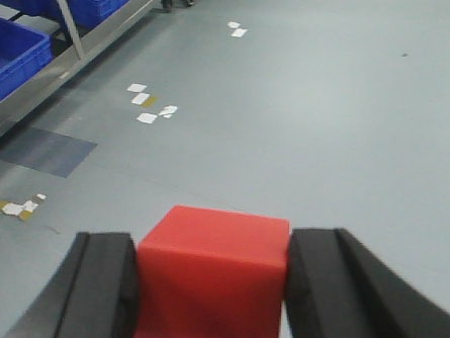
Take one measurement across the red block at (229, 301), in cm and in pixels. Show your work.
Physical span ~ 3.0 cm
Edges: (140, 293), (282, 306)
Span in the image = sqrt((282 - 140)**2 + (306 - 293)**2) = 143 px
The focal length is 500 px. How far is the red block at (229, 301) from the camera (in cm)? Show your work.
Depth = focal length * physical span / span in the image = 500 * 3.0 / 143 = 10.5 cm
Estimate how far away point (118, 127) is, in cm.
172.2
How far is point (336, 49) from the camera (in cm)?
208.7
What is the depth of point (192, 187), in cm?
130.0
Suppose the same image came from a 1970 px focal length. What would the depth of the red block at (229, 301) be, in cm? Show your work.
Depth = focal length * physical span / span in the image = 1970 * 3.0 / 143 = 41.3 cm
